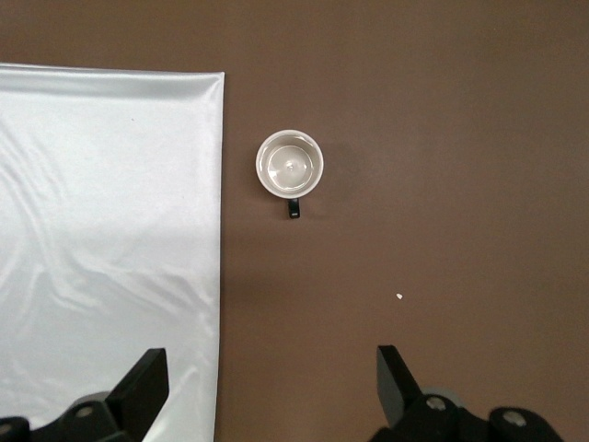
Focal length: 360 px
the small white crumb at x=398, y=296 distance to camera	0.605 m
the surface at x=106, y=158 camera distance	0.590 m
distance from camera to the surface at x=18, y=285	0.607 m
